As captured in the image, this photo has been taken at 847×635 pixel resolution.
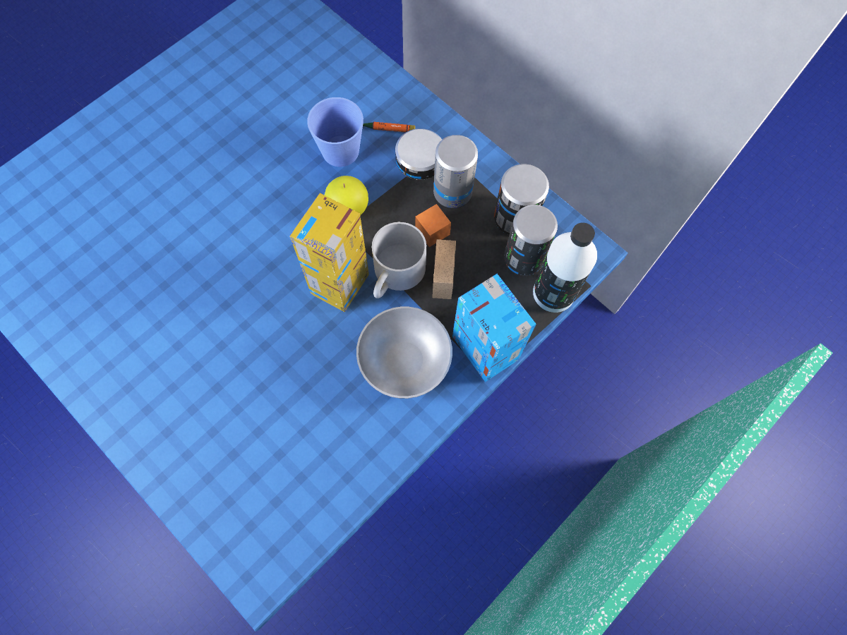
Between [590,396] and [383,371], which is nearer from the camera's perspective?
[383,371]

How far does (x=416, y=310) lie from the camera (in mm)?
1064

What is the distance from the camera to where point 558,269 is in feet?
3.208

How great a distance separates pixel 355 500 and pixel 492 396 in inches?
40.13

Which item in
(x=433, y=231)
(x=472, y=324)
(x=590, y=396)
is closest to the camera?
(x=472, y=324)

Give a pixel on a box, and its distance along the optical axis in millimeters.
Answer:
[491, 327], 928 millimeters

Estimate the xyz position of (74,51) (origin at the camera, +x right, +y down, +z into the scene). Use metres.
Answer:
(-1.200, -0.916, 2.390)

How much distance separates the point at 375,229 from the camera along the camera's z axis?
1.161 m

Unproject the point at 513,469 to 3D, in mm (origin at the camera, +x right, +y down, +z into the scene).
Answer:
(248, 418, 1913)

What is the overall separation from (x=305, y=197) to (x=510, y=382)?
1.012 metres

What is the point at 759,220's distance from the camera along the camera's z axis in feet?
7.194

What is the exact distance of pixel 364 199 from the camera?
1126 mm

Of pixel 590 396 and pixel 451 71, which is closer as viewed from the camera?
pixel 451 71

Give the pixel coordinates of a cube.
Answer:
(433, 224)

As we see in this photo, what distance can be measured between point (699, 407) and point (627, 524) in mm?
986

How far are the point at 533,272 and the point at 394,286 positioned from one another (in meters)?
0.226

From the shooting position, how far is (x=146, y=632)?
1.759m

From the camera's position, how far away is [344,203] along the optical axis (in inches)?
43.75

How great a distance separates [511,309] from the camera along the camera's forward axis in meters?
0.937
